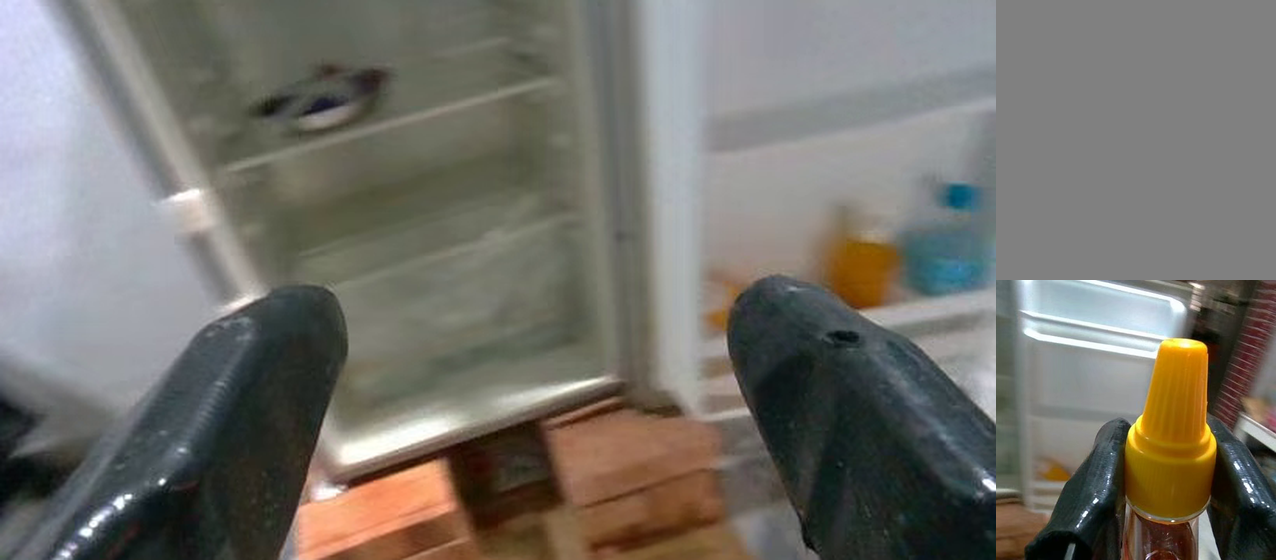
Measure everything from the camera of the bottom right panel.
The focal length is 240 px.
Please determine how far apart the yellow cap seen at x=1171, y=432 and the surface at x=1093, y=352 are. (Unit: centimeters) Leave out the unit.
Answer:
50.7
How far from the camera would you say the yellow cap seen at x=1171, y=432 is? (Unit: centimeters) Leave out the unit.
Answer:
6.4
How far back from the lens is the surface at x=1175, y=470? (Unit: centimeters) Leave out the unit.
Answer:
6.6
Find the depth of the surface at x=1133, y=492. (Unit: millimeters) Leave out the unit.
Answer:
74
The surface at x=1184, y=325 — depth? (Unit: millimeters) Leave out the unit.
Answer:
535
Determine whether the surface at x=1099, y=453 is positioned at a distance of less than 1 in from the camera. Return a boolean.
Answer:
false
